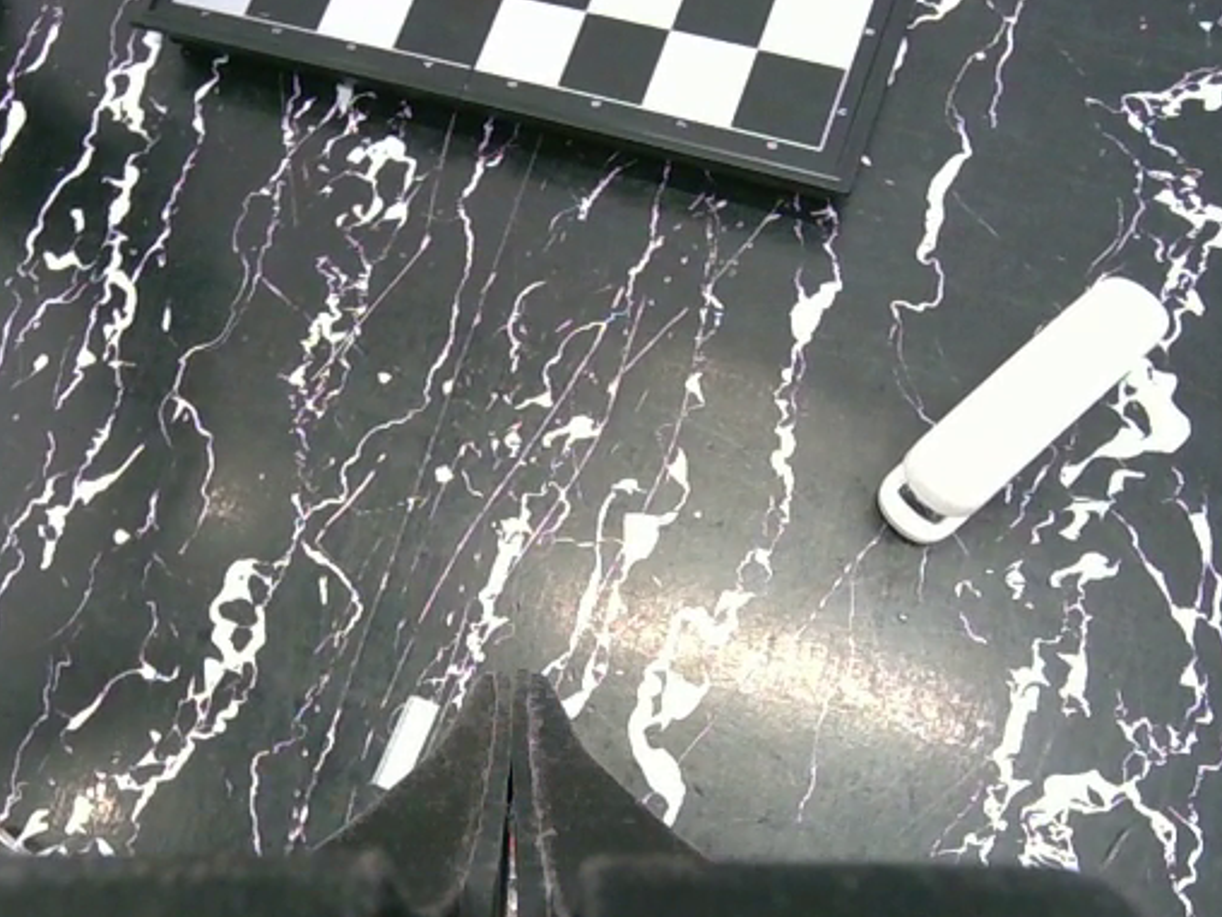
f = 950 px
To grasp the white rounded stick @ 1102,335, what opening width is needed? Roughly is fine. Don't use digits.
one inch
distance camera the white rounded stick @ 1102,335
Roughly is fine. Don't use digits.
twelve inches
